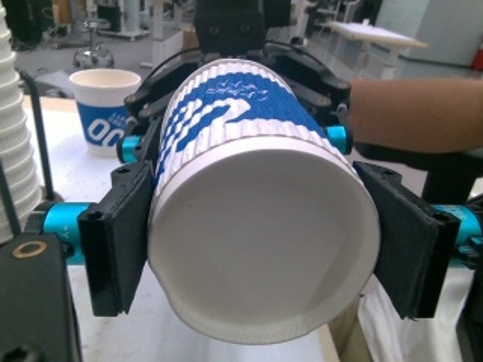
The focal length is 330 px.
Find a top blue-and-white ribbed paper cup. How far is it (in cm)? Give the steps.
Pixel: (264, 230)
Edge pixels: (158, 278), (329, 144)
Size in the image = √((329 - 158)² + (278 - 144)²) = 217 px
Real size ≈ 5.4 cm
Distance = focal length × real size / size in the image = 330 × 5.4 / 217 = 8.2 cm
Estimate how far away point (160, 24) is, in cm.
242.0
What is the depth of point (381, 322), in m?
0.318
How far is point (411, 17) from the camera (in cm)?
373.1
